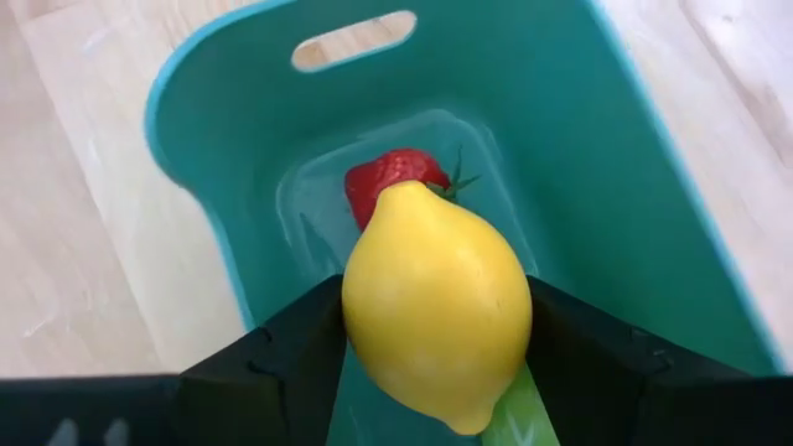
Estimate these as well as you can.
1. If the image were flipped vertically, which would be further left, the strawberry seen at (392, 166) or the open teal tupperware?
the open teal tupperware
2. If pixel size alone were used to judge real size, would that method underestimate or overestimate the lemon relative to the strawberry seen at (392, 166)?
overestimate
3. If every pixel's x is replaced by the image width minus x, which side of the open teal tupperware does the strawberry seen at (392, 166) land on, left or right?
left
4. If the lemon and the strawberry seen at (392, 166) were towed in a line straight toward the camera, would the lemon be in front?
yes
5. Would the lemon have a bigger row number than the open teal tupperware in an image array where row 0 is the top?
yes
